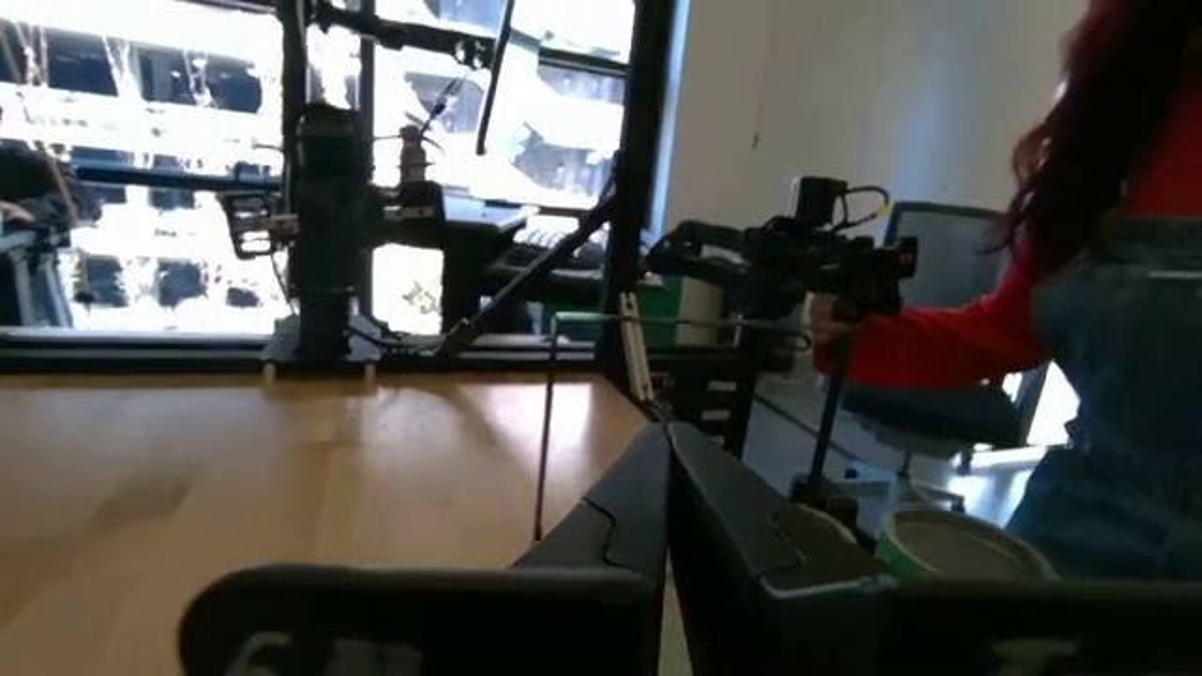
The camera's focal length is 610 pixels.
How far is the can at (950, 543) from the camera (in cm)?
25.4
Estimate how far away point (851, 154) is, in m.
3.103
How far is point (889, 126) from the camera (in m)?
3.022
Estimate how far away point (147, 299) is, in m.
2.668
